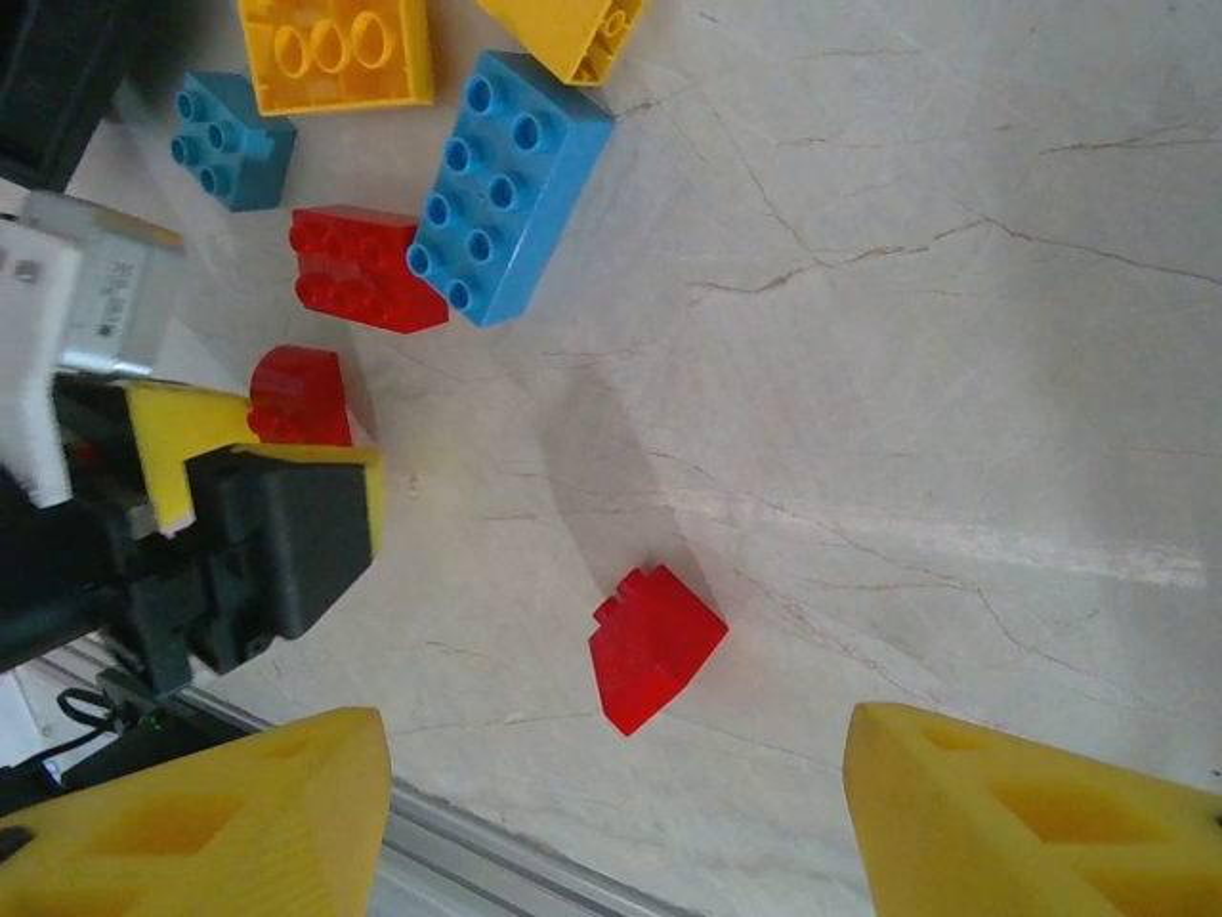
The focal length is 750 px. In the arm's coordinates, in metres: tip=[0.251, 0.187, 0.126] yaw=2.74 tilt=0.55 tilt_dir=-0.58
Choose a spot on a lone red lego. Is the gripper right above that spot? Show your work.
Lone red lego: at (655, 646)
Spot straight below the gripper: (853, 454)
Offset right in the image ≈ -0.042 m
Offset up in the image ≈ -0.056 m
Image right, in the arm's axes = (cos(yaw), sin(yaw)) = (cos(2.74), sin(2.74)) = (-0.920, 0.391)
Image up, in the arm's axes = (-sin(yaw), cos(yaw)) = (-0.391, -0.920)
Move = offset right · image right + offset up · image up = -0.042 · (-0.920, 0.391) + (-0.056) · (-0.391, -0.920) = (0.061, 0.035) m
Goal = tip + move = (0.251, 0.187) + (0.061, 0.035) = (0.312, 0.222) m
Length of the move = √(0.061² + 0.035²) = 0.070 m
Lined up (within 0.02 m)? 0.070 ≥ 0.02, so no
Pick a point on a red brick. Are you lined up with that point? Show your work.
Red brick: at (367, 268)
Spot straight below the gripper: (853, 454)
Offset right in the image ≈ -0.141 m
Offset up in the image ≈ 0.041 m
Image right, in the arm's axes = (cos(yaw), sin(yaw)) = (cos(2.74), sin(2.74)) = (-0.920, 0.391)
Image up, in the arm's axes = (-sin(yaw), cos(yaw)) = (-0.391, -0.920)
Move = offset right · image right + offset up · image up = -0.141 · (-0.920, 0.391) + 0.041 · (-0.391, -0.920) = (0.114, -0.093) m
Goal = tip + move = (0.251, 0.187) + (0.114, -0.093) = (0.365, 0.094) m
Length of the move = √(0.114² + (-0.093)²) = 0.147 m
Lined up (within 0.02 m)? 0.147 ≥ 0.02, so no
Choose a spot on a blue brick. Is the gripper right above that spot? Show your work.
Blue brick: at (506, 188)
Spot straight below the gripper: (853, 454)
Offset right in the image ≈ -0.086 m
Offset up in the image ≈ 0.064 m
Image right, in the arm's axes = (cos(yaw), sin(yaw)) = (cos(2.74), sin(2.74)) = (-0.920, 0.391)
Image up, in the arm's axes = (-sin(yaw), cos(yaw)) = (-0.391, -0.920)
Move = offset right · image right + offset up · image up = -0.086 · (-0.920, 0.391) + 0.064 · (-0.391, -0.920) = (0.054, -0.093) m
Goal = tip + move = (0.251, 0.187) + (0.054, -0.093) = (0.305, 0.094) m
Length of the move = √(0.054² + (-0.093)²) = 0.108 m
Lined up (within 0.02 m)? 0.108 ≥ 0.02, so no
